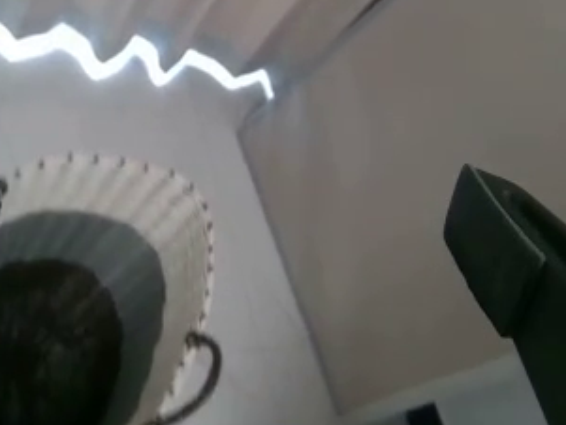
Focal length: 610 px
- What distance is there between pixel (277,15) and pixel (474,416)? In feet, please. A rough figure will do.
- 3 ft.
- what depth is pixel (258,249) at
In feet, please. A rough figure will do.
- 5 ft.
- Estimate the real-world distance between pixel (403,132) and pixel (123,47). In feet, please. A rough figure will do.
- 2 ft.
